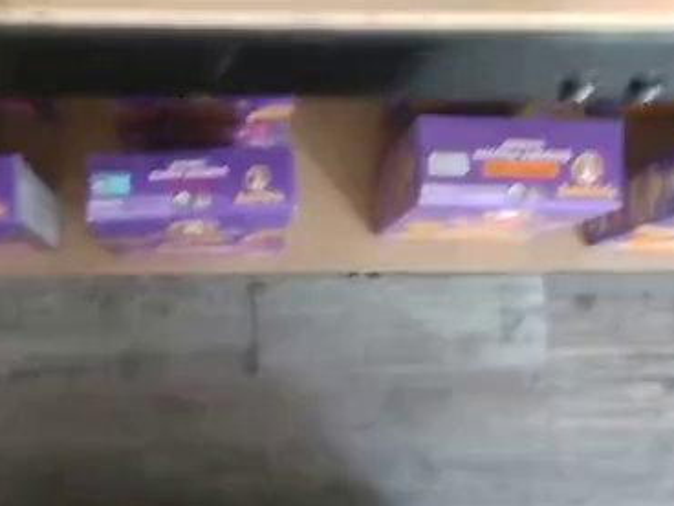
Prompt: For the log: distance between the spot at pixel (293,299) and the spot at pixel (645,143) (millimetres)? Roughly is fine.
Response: 328 mm

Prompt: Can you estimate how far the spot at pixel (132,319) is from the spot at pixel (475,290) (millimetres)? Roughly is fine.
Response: 315 mm

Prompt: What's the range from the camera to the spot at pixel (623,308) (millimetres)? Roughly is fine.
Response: 1030 mm

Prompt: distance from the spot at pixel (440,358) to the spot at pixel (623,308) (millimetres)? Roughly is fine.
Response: 175 mm

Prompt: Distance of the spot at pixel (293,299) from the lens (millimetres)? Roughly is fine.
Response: 1005 mm

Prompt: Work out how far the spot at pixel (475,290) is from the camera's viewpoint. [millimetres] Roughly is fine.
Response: 1020 mm

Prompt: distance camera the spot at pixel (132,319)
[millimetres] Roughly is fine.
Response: 990 mm

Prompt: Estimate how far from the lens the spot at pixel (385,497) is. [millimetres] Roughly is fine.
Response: 992 mm

